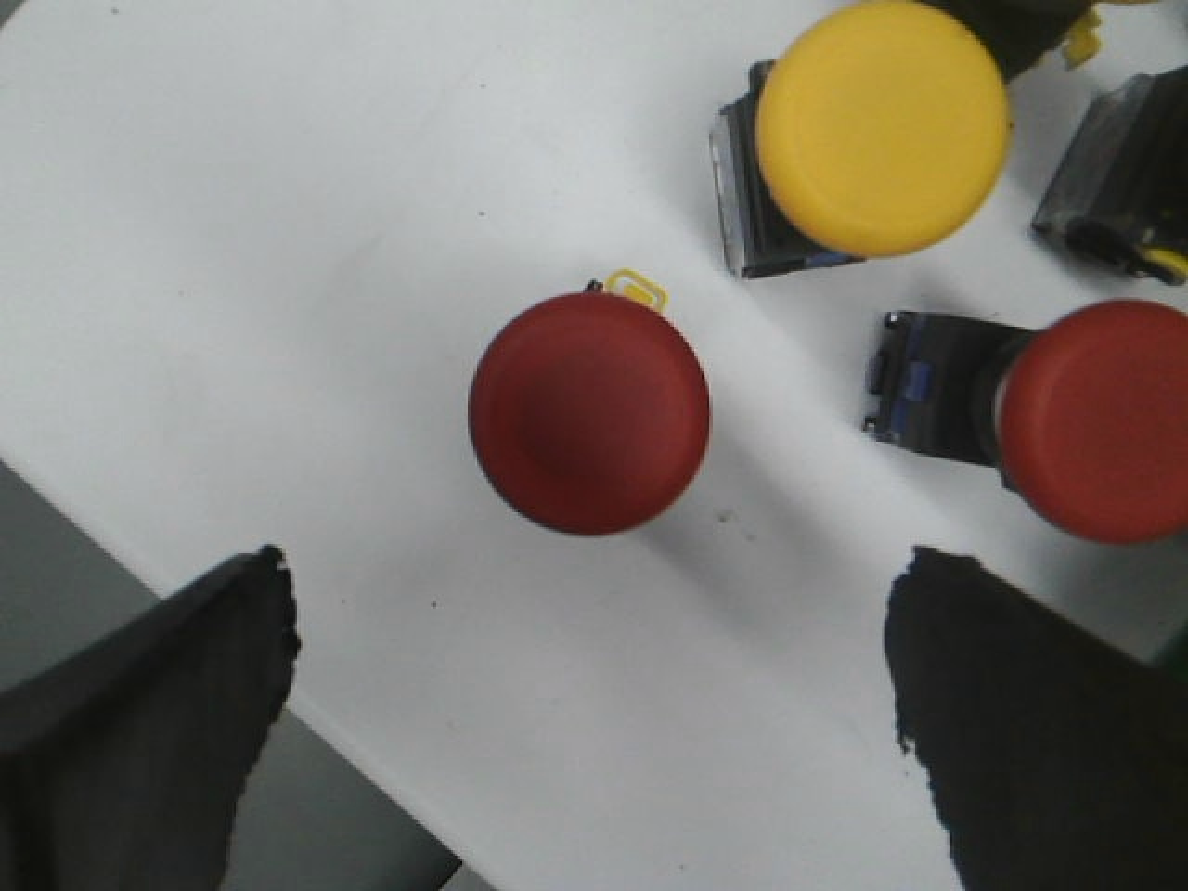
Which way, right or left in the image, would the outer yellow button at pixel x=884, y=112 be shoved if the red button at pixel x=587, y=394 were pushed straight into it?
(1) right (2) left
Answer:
1
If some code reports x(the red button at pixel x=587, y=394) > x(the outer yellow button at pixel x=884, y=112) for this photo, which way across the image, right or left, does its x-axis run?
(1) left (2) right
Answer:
1
